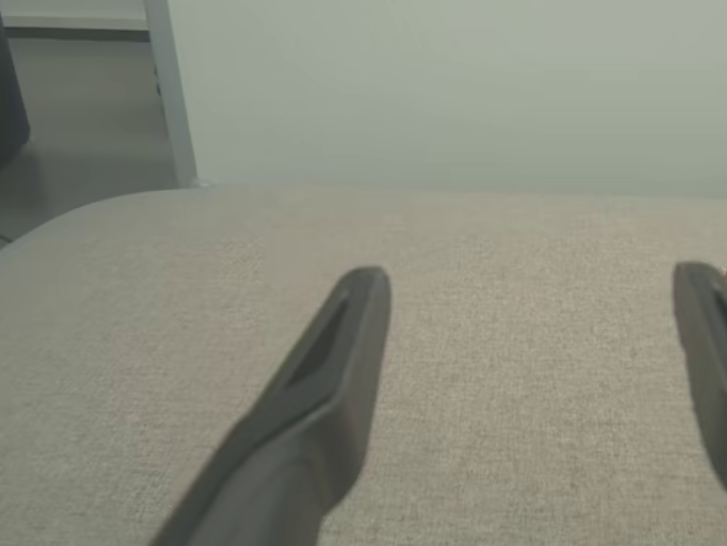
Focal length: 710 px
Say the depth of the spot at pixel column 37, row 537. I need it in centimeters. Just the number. 29.9
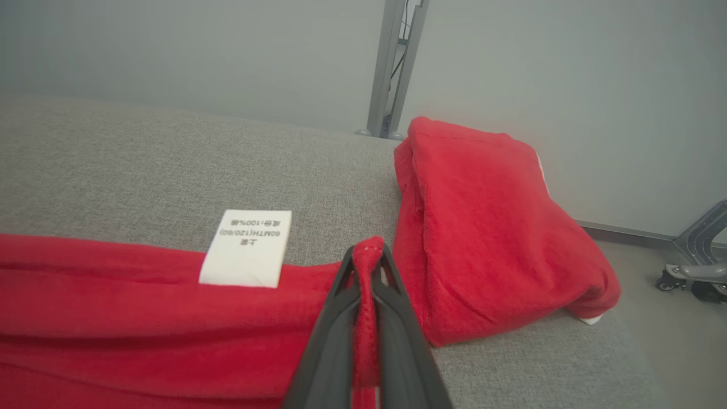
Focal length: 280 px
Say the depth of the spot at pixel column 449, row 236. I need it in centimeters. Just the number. 15.5
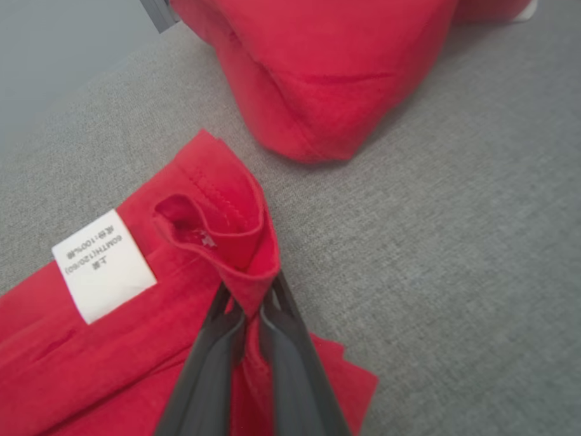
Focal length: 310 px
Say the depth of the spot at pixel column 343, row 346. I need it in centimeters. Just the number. 10.0
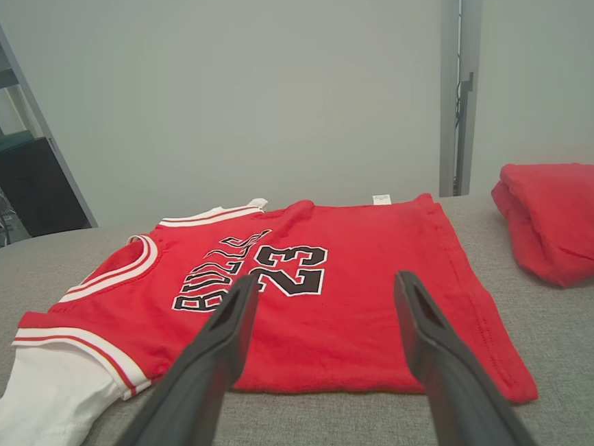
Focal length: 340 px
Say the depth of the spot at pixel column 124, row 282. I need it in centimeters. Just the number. 37.2
